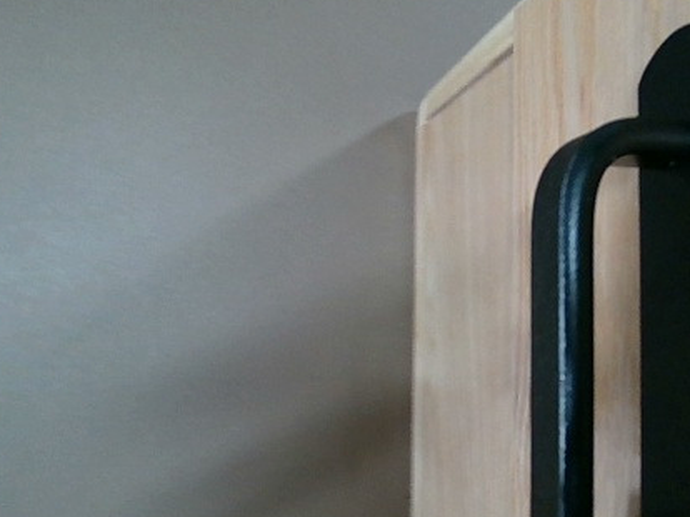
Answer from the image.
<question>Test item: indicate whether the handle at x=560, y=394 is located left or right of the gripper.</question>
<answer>I'd say right.</answer>
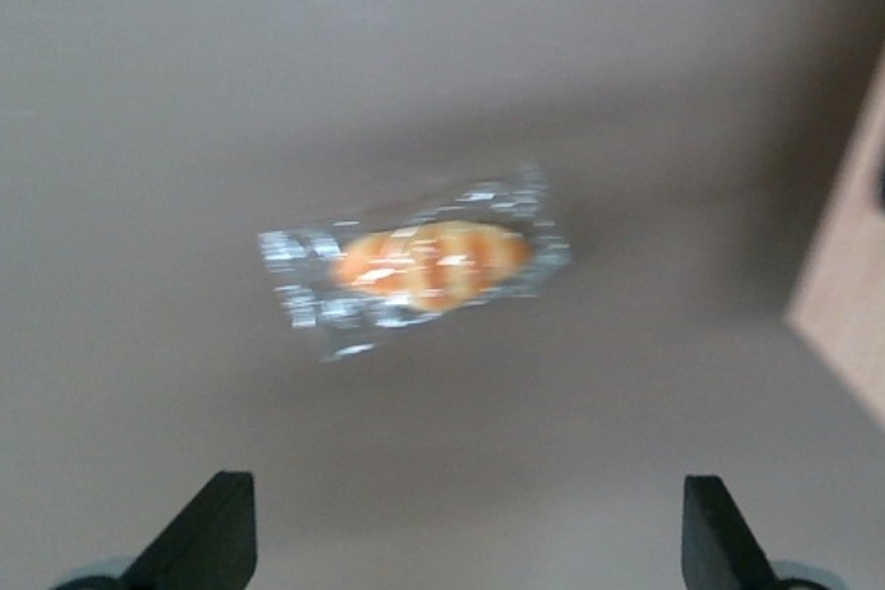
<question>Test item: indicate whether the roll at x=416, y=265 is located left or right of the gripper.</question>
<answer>I'd say left.</answer>
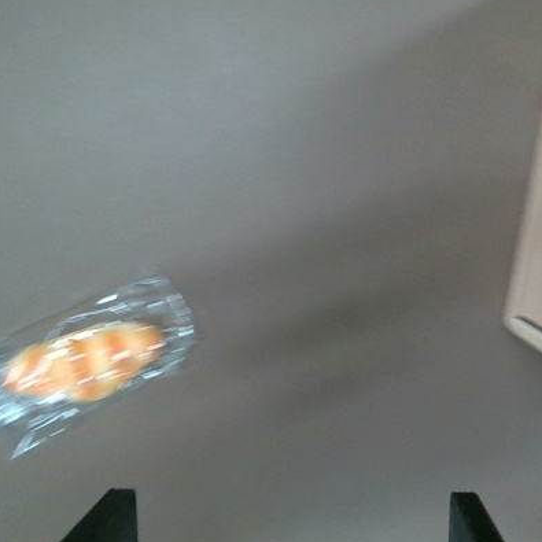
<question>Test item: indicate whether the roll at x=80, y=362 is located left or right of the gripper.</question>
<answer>I'd say left.</answer>
